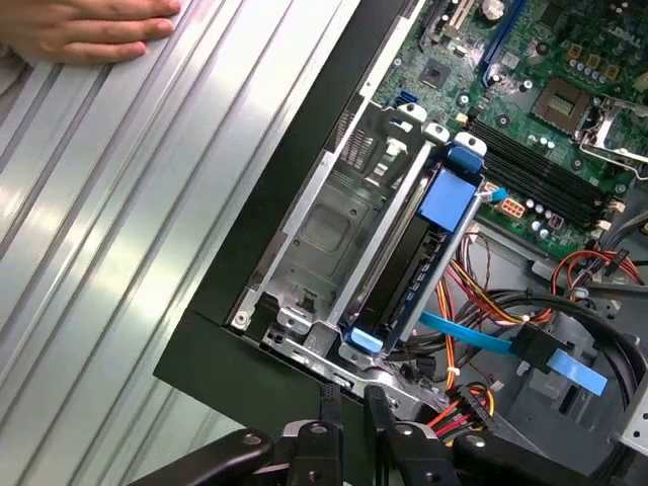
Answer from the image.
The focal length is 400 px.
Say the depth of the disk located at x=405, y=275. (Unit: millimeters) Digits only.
207
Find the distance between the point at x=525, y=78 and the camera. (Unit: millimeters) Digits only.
351
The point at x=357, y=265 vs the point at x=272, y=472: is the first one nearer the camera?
No
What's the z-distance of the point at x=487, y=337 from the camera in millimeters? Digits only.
234
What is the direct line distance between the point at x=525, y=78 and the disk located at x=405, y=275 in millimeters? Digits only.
258
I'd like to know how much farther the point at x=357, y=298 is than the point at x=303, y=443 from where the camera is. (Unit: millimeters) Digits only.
110
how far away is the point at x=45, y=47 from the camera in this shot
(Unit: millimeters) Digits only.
341
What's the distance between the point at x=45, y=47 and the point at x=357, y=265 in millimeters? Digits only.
342
